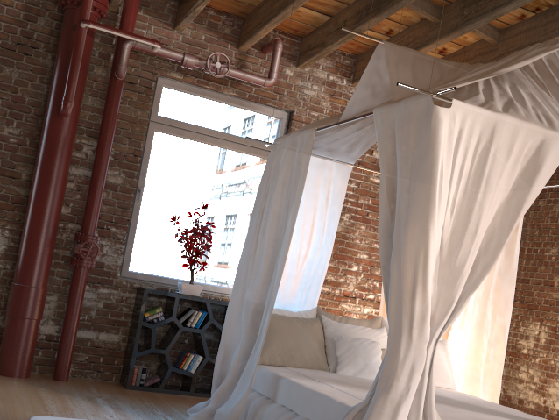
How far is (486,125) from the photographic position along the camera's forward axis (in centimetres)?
388

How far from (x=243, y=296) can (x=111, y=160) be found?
1890 millimetres

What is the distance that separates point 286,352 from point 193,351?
5.51 ft

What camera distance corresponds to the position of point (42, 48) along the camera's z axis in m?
6.53

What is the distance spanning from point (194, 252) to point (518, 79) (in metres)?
3.19

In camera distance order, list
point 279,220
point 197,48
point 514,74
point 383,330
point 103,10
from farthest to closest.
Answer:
point 197,48 → point 103,10 → point 383,330 → point 279,220 → point 514,74

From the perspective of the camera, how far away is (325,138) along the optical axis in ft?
18.8

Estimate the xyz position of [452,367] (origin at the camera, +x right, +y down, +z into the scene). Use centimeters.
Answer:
(139, 127, 607)

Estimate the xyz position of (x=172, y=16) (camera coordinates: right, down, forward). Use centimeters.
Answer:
(-93, -167, 693)

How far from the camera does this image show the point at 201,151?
7079 millimetres

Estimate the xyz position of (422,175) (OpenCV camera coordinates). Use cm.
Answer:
(70, -17, 378)

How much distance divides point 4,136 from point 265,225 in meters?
2.38

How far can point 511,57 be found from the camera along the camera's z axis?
441cm

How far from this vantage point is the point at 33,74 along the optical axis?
6.50 metres

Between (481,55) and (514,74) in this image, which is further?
(481,55)

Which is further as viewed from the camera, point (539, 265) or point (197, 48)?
point (539, 265)

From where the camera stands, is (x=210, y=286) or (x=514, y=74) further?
(x=210, y=286)

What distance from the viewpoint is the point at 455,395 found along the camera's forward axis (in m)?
5.45

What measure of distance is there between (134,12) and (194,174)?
1.44m

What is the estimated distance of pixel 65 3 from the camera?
639cm

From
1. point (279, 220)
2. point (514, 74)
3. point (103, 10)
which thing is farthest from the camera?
point (103, 10)

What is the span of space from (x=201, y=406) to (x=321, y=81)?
11.0 feet

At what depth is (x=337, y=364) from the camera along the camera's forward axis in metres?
5.59
